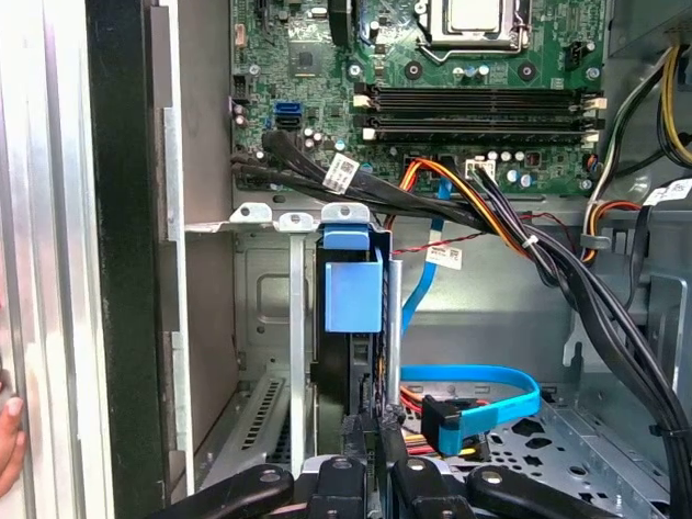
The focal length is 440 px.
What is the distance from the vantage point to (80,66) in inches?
12.04

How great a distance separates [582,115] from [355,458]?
265 mm

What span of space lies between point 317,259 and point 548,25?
0.241 metres

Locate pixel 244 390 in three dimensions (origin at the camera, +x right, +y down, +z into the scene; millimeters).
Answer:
(-76, 97, 320)

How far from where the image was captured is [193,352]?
0.736 ft

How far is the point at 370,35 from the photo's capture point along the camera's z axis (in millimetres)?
283

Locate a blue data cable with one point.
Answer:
(502,412)

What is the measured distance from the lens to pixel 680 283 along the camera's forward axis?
0.217 metres

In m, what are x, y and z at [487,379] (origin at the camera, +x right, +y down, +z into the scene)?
(0.066, 0.056, 0.203)

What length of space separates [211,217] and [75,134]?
149mm

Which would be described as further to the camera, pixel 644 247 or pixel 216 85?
pixel 216 85

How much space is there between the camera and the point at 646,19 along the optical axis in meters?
0.259

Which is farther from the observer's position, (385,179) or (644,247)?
(385,179)

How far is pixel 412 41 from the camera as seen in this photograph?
0.284 m

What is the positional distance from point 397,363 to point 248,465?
0.293ft

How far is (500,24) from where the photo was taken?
279 millimetres

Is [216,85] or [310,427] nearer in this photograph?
[310,427]

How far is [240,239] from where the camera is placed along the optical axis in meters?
0.312
